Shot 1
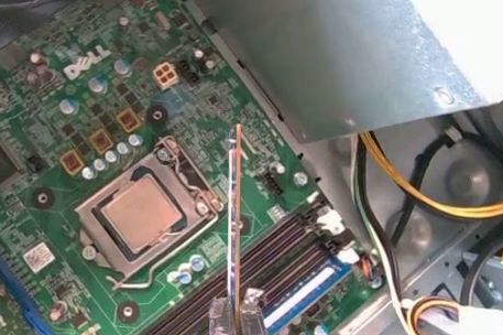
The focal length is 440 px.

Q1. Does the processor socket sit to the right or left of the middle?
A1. left

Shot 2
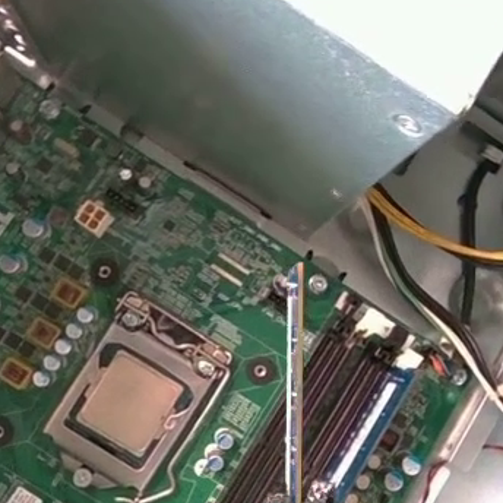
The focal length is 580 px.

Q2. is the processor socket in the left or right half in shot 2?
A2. left

